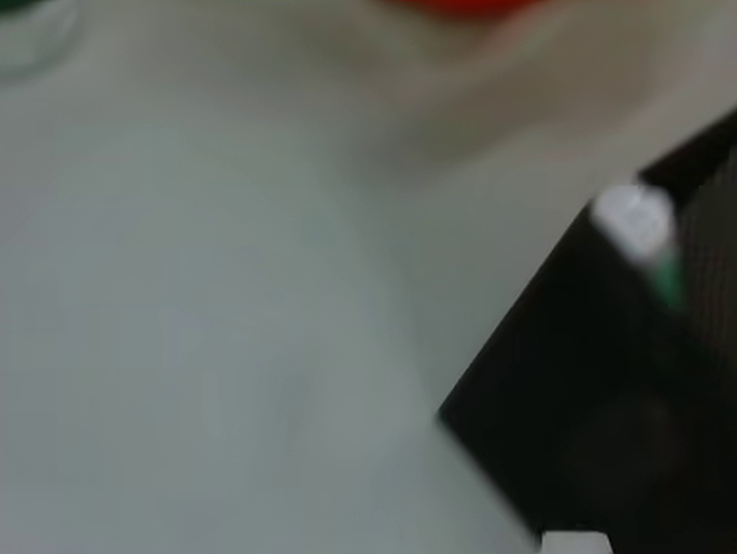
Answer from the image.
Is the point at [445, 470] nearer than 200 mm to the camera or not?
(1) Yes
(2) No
2
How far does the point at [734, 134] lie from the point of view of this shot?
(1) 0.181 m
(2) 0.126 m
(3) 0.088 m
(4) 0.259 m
4
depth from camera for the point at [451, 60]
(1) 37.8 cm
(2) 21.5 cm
1
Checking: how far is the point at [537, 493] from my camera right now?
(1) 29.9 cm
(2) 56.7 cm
1
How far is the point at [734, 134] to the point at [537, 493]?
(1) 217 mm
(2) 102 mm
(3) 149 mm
2
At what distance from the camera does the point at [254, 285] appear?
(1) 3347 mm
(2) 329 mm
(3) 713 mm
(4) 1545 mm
2
